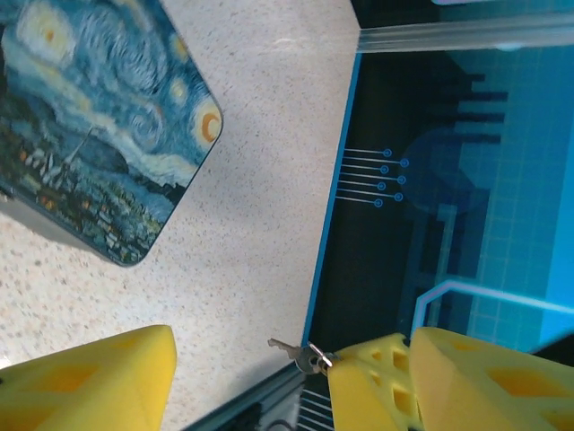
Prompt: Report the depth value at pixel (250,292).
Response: 48.7 cm.

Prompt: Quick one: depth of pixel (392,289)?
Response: 71.1 cm.

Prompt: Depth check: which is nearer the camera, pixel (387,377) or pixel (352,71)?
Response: Pixel (387,377).

